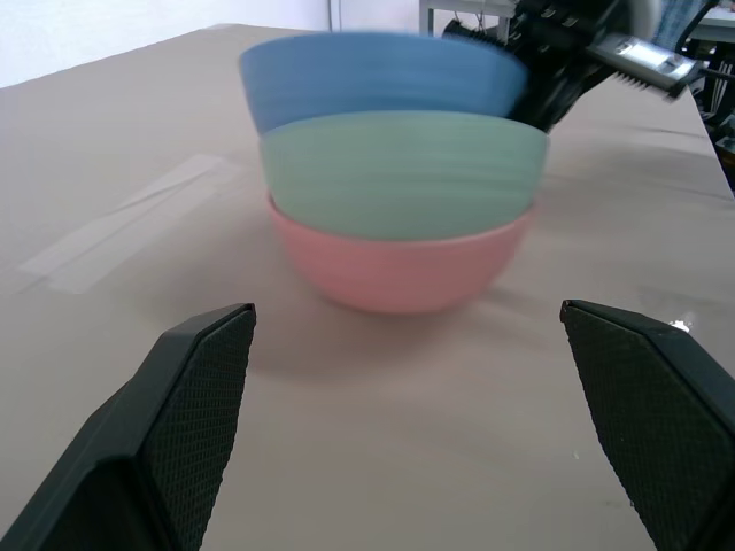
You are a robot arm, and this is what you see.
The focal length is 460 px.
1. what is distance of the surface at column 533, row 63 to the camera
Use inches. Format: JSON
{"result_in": 8}
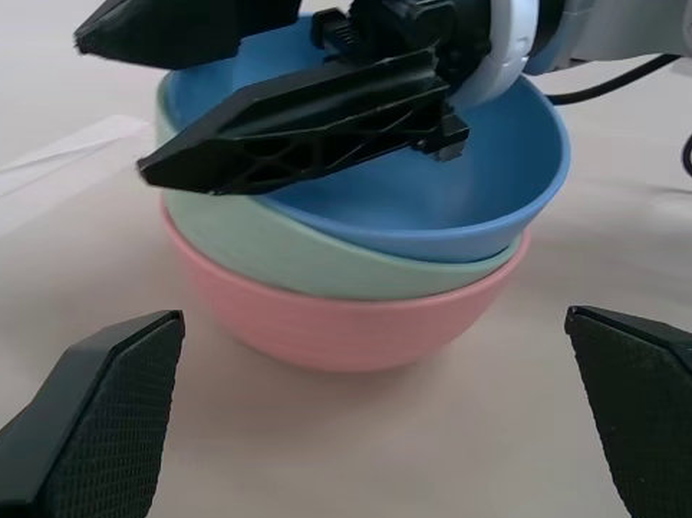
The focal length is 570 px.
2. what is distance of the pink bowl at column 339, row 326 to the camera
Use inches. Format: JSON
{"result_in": 7}
